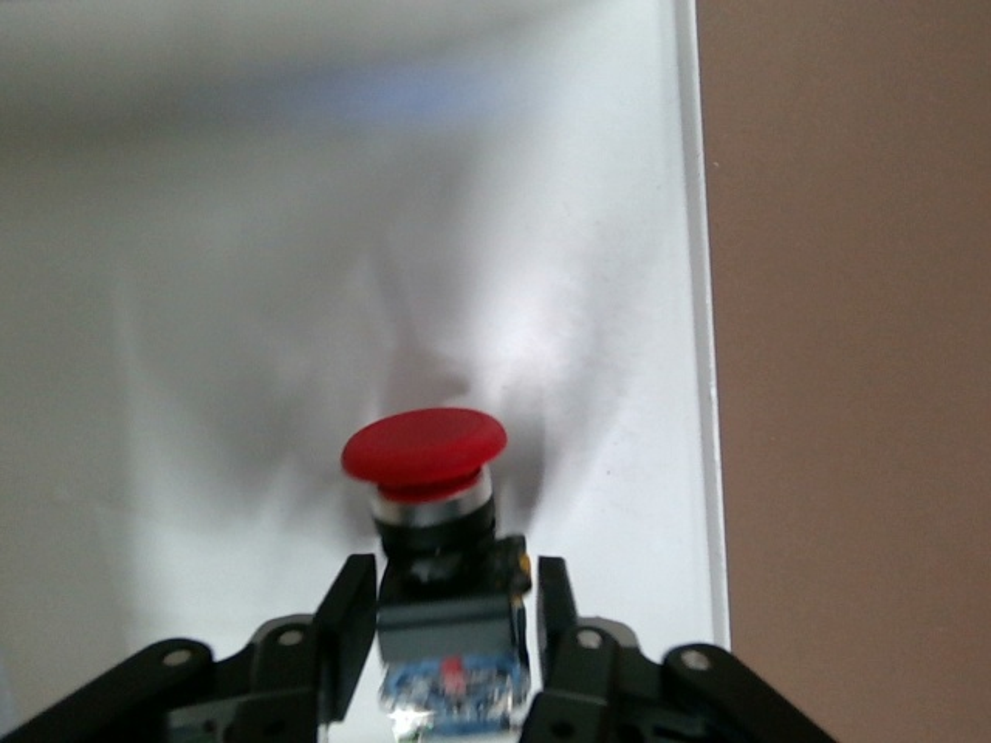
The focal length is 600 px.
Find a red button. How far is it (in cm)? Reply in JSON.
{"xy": [431, 445], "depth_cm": 14.5}
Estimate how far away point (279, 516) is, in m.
0.179
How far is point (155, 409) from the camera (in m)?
0.172
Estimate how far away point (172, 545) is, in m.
0.178
